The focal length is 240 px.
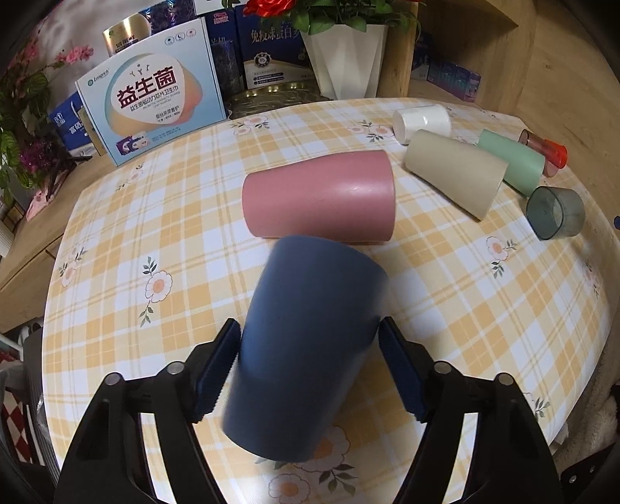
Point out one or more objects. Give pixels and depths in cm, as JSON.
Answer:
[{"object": "box", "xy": [153, 105], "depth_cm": 31.2}, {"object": "checked tablecloth", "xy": [155, 233], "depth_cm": 21.2}, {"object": "blue cup", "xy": [306, 345], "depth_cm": 8.5}]

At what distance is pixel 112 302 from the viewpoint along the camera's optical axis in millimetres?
170

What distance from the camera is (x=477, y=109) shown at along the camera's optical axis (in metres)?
0.43

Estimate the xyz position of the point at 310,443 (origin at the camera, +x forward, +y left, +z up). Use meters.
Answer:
(0.082, -0.001, -0.082)

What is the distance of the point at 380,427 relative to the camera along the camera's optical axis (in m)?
0.12

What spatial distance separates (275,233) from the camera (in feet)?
0.59

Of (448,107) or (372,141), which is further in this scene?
(448,107)

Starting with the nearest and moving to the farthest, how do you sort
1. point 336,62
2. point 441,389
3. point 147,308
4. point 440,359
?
point 441,389, point 440,359, point 147,308, point 336,62

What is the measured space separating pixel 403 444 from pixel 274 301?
0.13 m

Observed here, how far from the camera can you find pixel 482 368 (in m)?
0.13

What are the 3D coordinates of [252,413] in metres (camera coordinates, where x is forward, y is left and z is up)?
(0.083, 0.024, -0.065)

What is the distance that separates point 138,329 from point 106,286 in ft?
0.24

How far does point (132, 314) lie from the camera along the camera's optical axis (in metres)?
0.16

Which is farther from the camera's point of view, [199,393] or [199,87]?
[199,87]

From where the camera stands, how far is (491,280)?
0.17 metres

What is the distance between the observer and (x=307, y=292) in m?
0.09

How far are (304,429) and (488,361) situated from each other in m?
0.15

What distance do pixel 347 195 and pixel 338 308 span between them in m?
0.08
